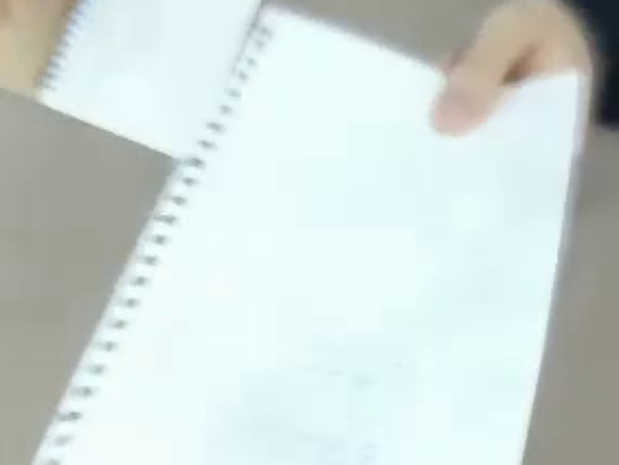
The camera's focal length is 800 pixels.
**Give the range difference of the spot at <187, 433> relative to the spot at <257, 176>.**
about -5.6cm

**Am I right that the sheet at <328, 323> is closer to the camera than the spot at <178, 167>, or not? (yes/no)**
yes

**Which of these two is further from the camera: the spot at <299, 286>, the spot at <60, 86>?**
the spot at <60, 86>

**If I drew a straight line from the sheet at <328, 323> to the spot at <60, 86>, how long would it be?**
about 38.4cm

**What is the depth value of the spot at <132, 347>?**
about 23.4cm

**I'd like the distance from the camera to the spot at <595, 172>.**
about 41.8cm

